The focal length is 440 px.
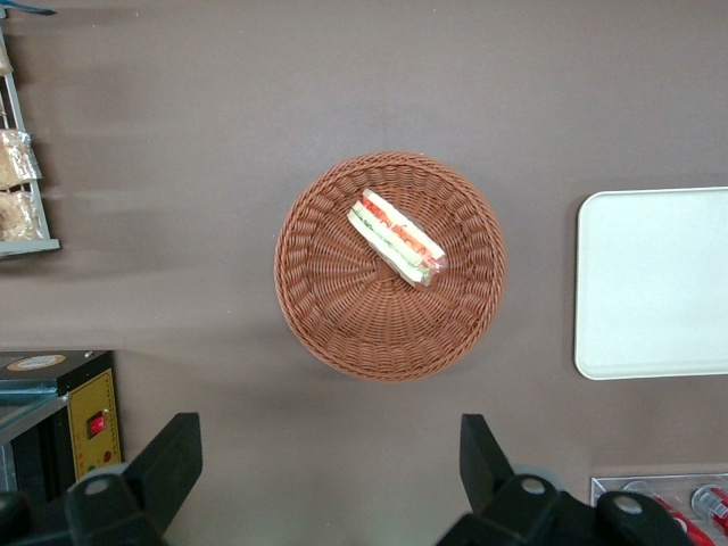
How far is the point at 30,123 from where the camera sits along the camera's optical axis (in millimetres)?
587

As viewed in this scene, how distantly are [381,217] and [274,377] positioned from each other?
0.282m

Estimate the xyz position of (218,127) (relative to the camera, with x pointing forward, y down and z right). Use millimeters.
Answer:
(589, -202, -199)

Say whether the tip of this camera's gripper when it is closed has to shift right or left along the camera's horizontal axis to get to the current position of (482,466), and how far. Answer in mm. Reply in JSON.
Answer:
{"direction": "right", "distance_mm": 43}

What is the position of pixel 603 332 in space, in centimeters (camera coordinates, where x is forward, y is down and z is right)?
(62.7, 7.7, 33.8)

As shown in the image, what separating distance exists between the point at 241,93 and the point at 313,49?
0.111 meters

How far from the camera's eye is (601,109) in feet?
1.929

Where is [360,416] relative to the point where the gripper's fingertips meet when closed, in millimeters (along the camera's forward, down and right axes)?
(481, 149, 2)

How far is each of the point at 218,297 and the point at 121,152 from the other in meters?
0.234

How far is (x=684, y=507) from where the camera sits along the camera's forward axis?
2.156ft

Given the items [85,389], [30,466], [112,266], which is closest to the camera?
[30,466]

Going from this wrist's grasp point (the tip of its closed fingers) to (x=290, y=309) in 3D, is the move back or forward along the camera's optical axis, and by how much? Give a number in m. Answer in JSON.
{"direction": "forward", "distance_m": 0.404}

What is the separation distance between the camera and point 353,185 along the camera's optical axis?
1.880 feet

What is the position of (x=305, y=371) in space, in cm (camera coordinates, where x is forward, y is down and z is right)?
(63.5, 13.3, -8.9)

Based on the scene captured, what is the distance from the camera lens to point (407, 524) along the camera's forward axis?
667 mm

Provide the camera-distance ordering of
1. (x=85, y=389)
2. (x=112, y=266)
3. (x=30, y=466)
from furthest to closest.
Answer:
1. (x=112, y=266)
2. (x=85, y=389)
3. (x=30, y=466)

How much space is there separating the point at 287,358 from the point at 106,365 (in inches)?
9.81

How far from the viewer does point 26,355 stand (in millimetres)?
607

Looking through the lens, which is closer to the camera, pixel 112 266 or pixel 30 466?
pixel 30 466

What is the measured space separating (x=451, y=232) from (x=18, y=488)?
0.590 meters

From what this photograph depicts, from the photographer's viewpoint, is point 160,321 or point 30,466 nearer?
point 30,466

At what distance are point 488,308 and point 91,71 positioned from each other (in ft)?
1.994

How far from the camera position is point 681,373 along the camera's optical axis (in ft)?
2.087

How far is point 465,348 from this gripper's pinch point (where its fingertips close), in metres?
0.439

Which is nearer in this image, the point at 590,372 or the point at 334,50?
the point at 334,50

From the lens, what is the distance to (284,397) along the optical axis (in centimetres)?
64.0

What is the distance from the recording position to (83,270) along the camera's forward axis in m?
0.614
